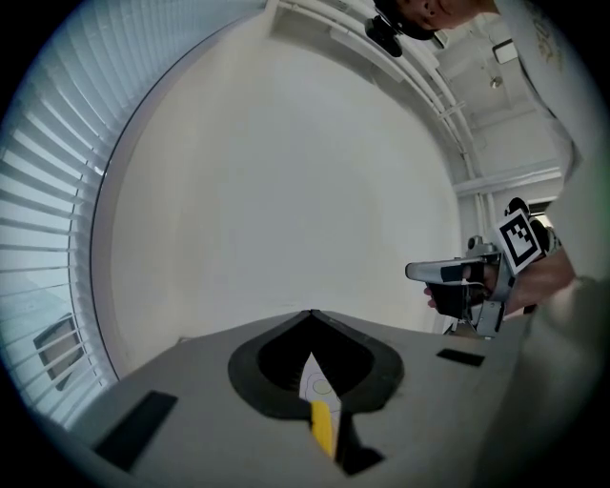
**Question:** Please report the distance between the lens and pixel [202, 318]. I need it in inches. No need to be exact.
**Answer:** Looks like 15 inches.

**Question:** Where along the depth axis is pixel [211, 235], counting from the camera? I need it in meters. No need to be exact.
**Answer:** Maybe 0.39 meters.

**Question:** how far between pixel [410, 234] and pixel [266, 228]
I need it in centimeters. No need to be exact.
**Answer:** 81 centimeters

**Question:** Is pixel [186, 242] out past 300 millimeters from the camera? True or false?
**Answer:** true

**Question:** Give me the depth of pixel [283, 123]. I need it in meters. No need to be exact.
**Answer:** The depth is 0.48 meters.

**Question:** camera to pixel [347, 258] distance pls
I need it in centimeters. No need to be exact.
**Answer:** About 57 centimeters from the camera.

